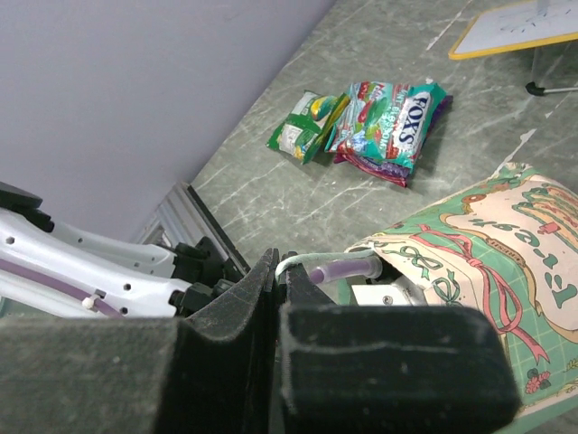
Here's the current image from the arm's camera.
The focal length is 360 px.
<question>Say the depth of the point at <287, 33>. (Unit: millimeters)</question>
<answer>773 millimeters.</answer>
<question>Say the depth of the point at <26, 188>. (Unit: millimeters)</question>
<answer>649 millimeters.</answer>
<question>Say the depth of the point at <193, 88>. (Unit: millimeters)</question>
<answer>724 millimeters.</answer>
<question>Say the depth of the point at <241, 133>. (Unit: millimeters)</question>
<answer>776 millimeters.</answer>
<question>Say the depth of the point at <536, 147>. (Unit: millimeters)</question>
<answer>449 millimeters.</answer>
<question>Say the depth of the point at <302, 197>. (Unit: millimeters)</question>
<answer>626 millimeters.</answer>
